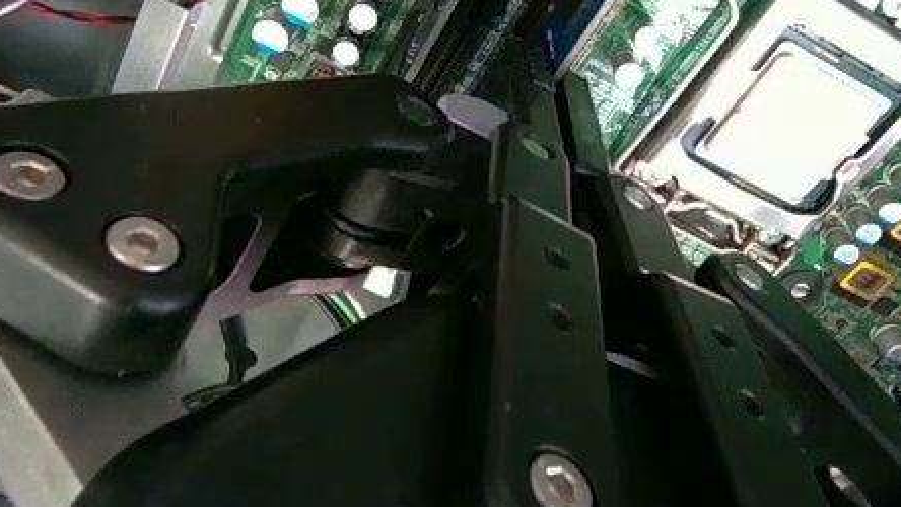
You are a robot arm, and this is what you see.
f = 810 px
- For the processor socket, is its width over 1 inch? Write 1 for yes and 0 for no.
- 1
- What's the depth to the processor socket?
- 6.8 inches
